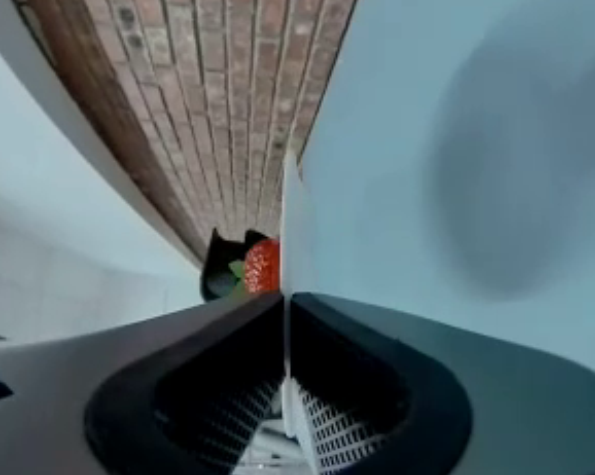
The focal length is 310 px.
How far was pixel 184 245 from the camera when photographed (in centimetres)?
254.7

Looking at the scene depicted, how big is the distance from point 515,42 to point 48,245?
3.976m

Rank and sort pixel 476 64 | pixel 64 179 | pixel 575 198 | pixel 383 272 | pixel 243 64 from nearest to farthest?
pixel 575 198
pixel 476 64
pixel 383 272
pixel 243 64
pixel 64 179

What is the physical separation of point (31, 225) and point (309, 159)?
2376 mm

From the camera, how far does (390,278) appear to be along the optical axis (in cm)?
35.2

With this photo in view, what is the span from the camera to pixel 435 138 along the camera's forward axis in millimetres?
254

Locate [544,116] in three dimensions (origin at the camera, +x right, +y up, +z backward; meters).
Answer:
(0.139, 0.057, -0.138)

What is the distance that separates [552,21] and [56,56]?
2.998 feet

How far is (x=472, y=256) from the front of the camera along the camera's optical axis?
0.701 ft

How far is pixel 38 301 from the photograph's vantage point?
284.3cm

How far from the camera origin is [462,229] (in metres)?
0.225

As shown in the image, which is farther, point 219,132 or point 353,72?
point 219,132

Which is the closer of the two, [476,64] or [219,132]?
[476,64]

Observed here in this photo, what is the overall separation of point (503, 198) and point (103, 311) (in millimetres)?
5195

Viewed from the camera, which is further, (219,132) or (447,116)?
(219,132)

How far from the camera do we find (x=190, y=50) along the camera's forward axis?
55.5 cm

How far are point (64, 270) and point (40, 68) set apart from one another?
3641 millimetres

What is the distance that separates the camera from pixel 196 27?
1.622 feet

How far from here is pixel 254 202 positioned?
60.28 inches

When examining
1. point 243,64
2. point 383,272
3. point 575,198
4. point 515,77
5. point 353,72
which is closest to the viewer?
point 575,198

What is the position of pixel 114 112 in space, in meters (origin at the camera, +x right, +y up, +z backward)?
(-0.559, 0.348, -0.795)

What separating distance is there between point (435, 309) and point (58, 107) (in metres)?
0.882

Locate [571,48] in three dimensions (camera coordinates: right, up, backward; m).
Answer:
(0.145, 0.085, -0.110)
